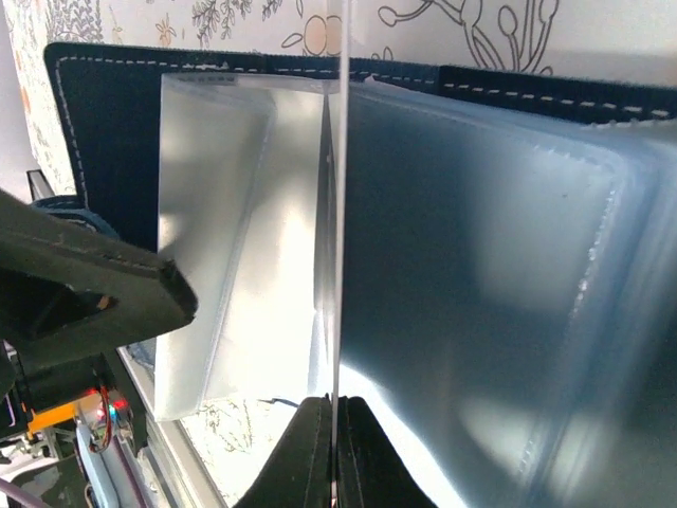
I'm trying to tell which is farther from the camera, point (87, 148) or point (385, 446). Answer in a sentence.

Measured from the camera, the farther of point (87, 148) and point (385, 446) is point (87, 148).

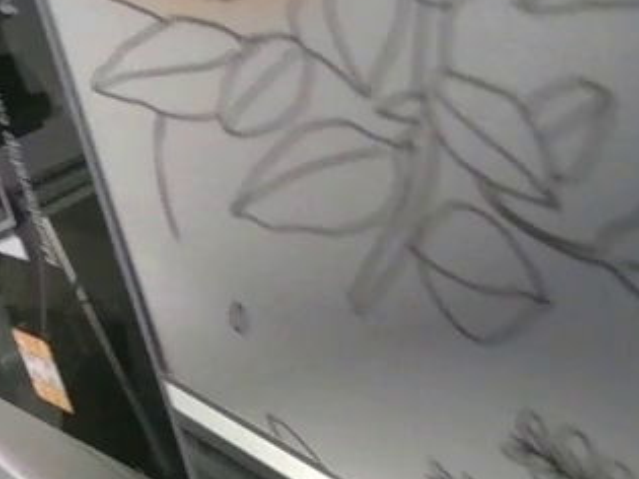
I'm trying to tell which is farther from the camera, point (173, 210) or point (603, 295). Answer in a sentence.

Measured from the camera, the farther of point (173, 210) and point (603, 295) is point (173, 210).

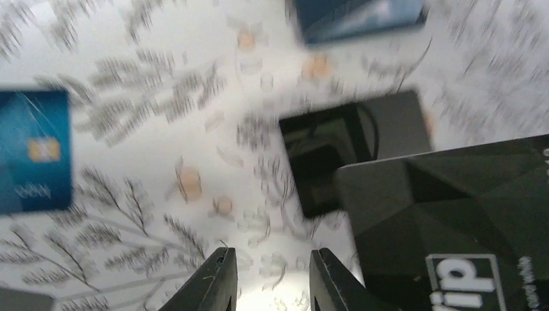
I'm trying to tell which is farther from the camera, point (153, 152) or point (323, 77). Answer in a sentence.

Measured from the camera, the farther of point (153, 152) and point (323, 77) is point (323, 77).

